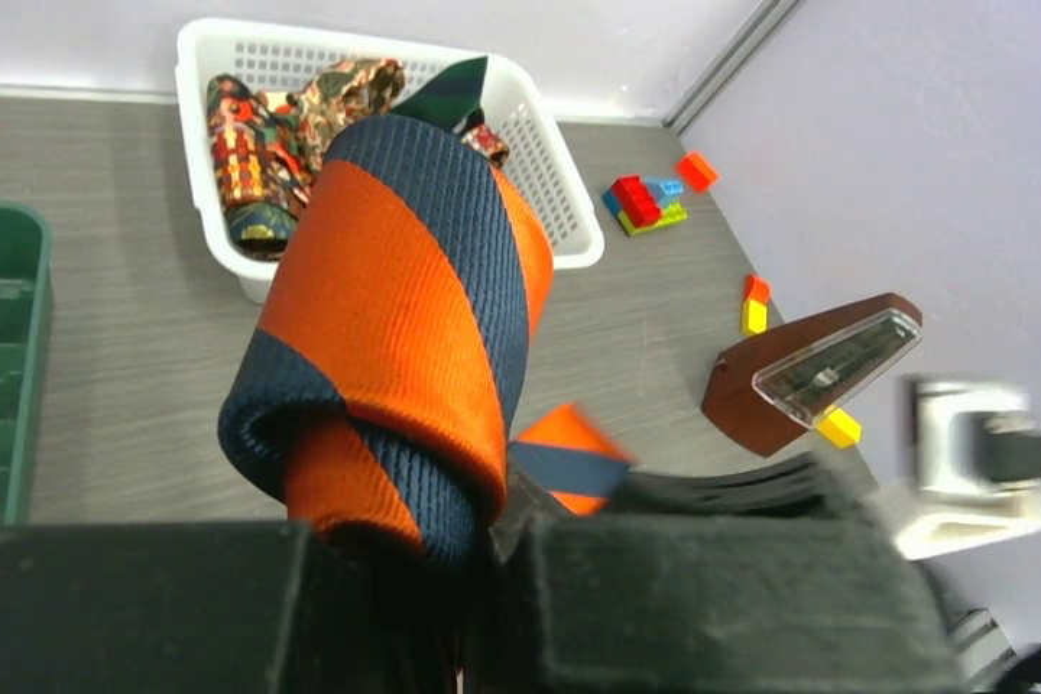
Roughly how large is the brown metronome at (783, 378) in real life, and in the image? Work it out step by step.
True size ≈ 21.0 cm
Edge pixels: (714, 424), (904, 298)
Size in the image = sqrt((904 - 714)^2 + (424 - 298)^2) = 228 px
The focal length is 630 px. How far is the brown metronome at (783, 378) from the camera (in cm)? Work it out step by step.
Depth = focal length * true size / size in the image = 630 * 21.0 / 228 = 58.0 cm
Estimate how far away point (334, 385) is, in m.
0.07
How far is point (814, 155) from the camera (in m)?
0.78
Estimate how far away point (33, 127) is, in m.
0.54
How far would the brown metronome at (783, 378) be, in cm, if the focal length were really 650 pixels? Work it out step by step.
Depth = focal length * true size / size in the image = 650 * 21.0 / 228 = 59.9 cm
